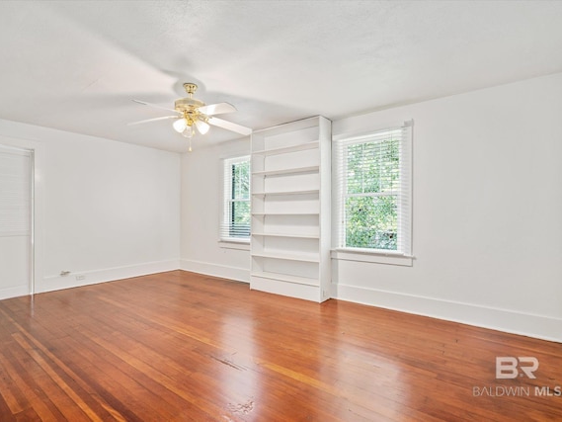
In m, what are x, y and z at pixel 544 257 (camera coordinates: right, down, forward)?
(2.67, 0.47, 3.08)

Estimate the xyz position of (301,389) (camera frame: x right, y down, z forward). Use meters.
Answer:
(0.15, 1.28, 2.17)

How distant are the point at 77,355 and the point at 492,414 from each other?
3.23m

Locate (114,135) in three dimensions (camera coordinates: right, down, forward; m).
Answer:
(-3.02, -1.35, 5.45)

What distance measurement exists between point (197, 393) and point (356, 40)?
2923mm

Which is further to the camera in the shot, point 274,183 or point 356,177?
point 274,183

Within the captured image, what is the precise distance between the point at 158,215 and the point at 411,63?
558 cm

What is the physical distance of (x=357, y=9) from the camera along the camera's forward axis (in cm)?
207

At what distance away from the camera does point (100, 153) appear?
5606mm

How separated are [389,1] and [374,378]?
8.77 ft

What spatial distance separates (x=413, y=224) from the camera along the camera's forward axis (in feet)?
12.7

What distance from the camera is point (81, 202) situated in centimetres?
537

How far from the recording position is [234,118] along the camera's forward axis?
14.8ft

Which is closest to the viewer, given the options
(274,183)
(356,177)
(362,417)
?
(362,417)

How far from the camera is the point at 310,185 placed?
4797 millimetres

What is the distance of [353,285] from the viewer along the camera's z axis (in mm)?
4352

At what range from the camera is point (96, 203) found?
18.2 feet

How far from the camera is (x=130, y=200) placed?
6081 millimetres

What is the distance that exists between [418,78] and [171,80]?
101 inches

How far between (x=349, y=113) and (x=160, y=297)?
387cm

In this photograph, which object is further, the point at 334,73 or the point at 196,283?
the point at 196,283

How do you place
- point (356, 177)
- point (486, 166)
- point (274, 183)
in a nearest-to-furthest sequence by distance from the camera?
1. point (486, 166)
2. point (356, 177)
3. point (274, 183)

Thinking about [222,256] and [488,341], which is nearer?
[488,341]
